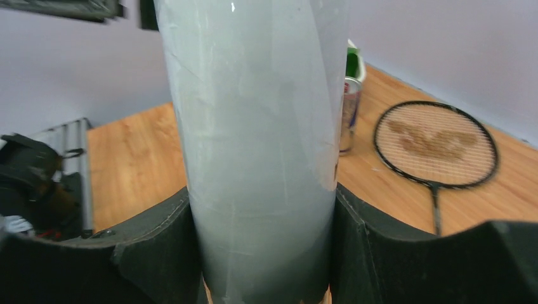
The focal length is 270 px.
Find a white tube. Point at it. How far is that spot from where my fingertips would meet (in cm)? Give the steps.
Where the fingertips would meet: at (255, 183), depth ≈ 14.9 cm
White tube: at (254, 50), depth ≈ 6.5 cm
Ahead = object depth − fingertip depth = 6.5 − 14.9 = -8.4 cm
Right of the fingertips ≈ 0.3 cm
Down from the fingertips ≈ -4.2 cm
Total distance = √(ahead² + right² + down²) = √((-8.4)² + 0.3² + (-4.2)²) = 9.4 cm
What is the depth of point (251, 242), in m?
0.09
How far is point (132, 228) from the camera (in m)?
0.08
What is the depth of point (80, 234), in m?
0.42
